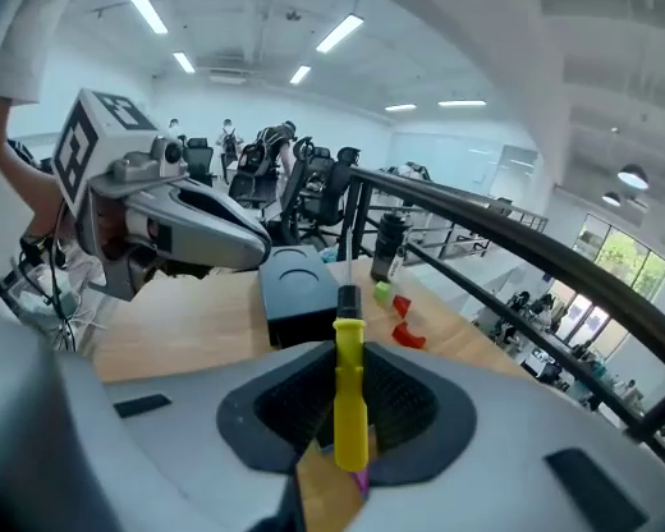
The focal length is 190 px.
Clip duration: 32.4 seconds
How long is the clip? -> 32.4 seconds
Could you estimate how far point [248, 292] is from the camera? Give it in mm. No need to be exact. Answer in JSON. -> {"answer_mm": 442}
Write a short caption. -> A gripper holds a yellow-handled screwdriver over a table in a busy workspace.
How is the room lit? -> It is brightly lit by ceiling lights, with some daylight from windows on the right.
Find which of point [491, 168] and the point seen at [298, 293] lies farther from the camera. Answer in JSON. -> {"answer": "point [491, 168]"}
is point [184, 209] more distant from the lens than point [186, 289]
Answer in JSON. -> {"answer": false}
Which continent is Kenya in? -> Kenya is in Africa.
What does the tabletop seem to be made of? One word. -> Wood
